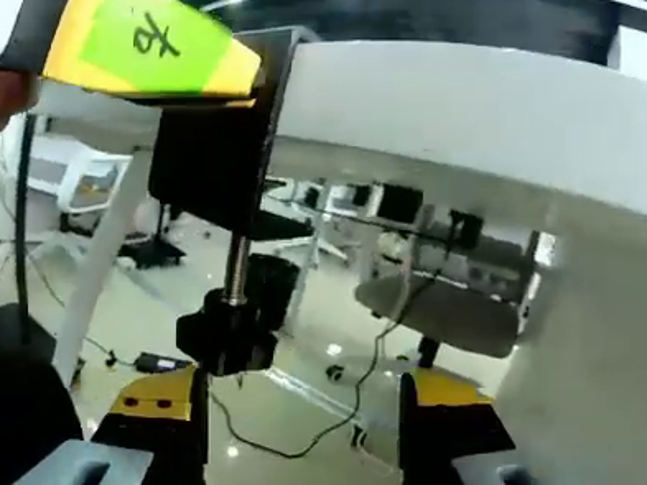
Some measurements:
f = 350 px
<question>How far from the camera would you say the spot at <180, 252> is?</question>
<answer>77.8 in, roughly.</answer>
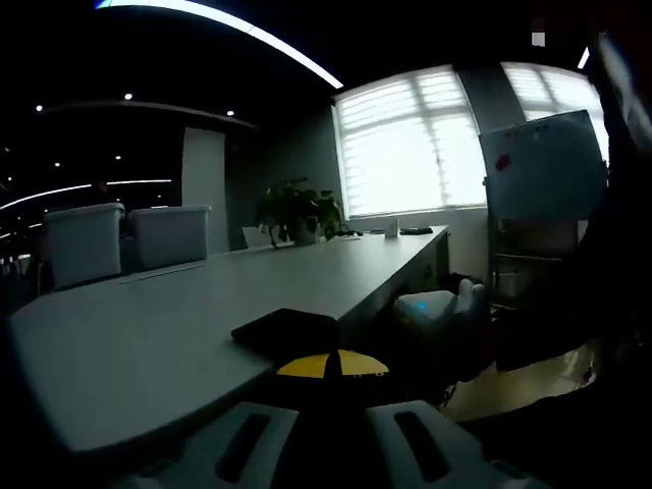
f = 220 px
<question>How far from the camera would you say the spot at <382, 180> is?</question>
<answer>92.1 in, roughly.</answer>
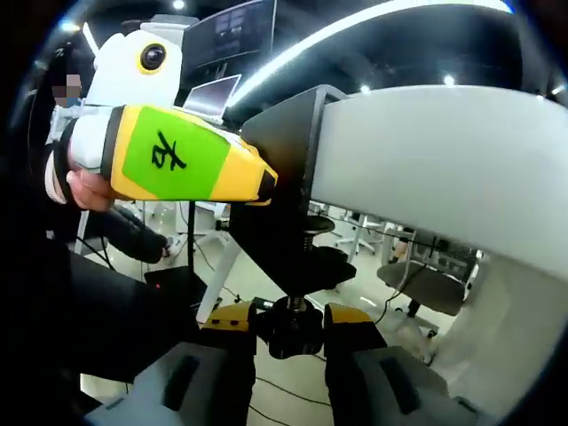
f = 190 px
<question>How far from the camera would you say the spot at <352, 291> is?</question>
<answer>54.3 in, roughly.</answer>
